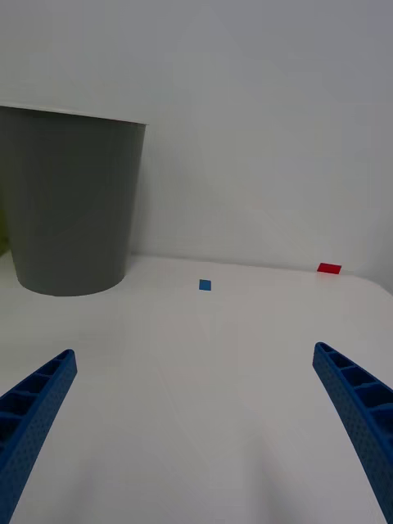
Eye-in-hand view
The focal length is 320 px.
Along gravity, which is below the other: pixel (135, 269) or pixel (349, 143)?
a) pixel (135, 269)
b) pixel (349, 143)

a

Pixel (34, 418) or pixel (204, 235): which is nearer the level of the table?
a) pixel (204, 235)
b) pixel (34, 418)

a

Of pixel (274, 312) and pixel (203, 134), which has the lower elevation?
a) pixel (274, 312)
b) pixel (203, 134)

a

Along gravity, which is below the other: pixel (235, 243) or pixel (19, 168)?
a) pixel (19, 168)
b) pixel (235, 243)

b

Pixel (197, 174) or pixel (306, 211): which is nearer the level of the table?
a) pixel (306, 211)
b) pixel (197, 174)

a

